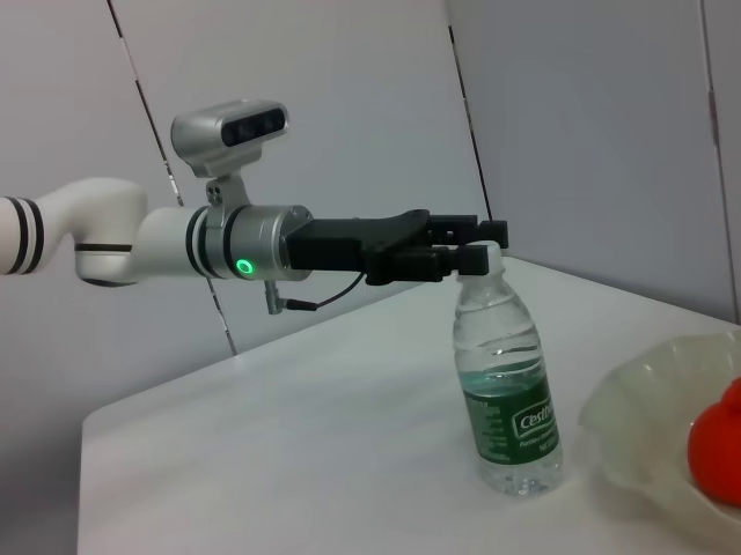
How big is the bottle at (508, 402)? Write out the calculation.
Physical span ≈ 16.2 cm
Edge pixels: (482, 277), (528, 495)
Span in pixels = sqrt((528 - 482)^2 + (495 - 277)^2) = 223 px
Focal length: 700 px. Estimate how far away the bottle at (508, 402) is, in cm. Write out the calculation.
Depth = focal length * physical span / span in pixels = 700 * 16.2 / 223 = 50.9 cm
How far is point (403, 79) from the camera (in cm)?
91.1
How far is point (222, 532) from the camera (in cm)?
54.7
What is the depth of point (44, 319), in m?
0.82
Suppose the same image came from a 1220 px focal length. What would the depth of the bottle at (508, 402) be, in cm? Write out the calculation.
Depth = focal length * physical span / span in pixels = 1220 * 16.2 / 223 = 88.6 cm
